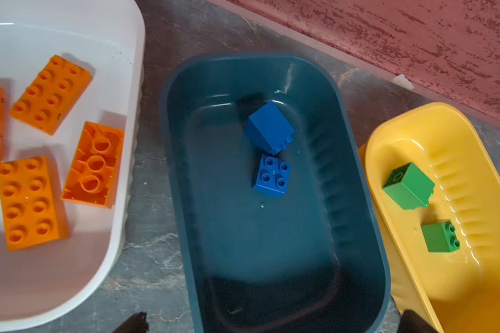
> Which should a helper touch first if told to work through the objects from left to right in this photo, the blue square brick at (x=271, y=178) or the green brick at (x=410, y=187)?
the blue square brick
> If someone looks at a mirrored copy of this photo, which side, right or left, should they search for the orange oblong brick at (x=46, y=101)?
right
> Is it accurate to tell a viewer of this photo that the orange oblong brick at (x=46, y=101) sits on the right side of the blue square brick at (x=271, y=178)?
no
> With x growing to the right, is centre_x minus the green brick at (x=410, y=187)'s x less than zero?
yes
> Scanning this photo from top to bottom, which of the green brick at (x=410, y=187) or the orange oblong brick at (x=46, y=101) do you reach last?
the green brick
